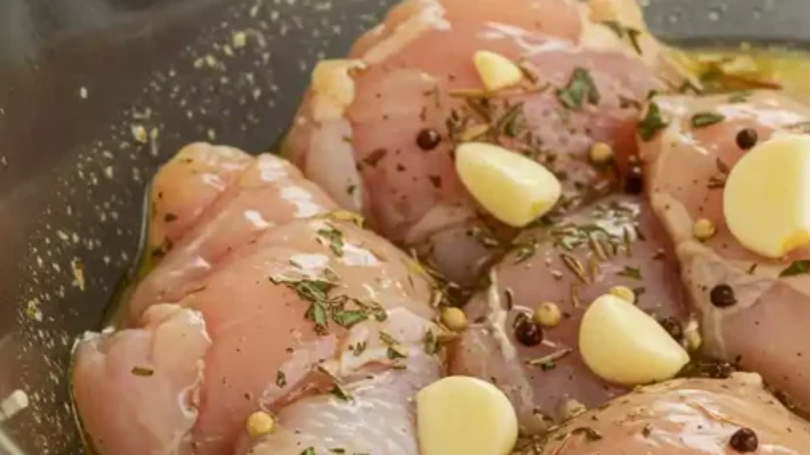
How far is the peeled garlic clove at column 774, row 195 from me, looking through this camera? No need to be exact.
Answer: Roughly 0.51 m.
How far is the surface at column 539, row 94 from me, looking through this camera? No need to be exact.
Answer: Roughly 0.56 m.
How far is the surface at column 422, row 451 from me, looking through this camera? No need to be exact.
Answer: Roughly 0.50 m.
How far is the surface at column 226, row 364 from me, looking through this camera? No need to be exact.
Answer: Roughly 0.50 m.
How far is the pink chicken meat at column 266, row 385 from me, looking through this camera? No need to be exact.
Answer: Roughly 0.50 m.
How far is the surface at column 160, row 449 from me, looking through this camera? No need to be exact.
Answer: Roughly 0.50 m.
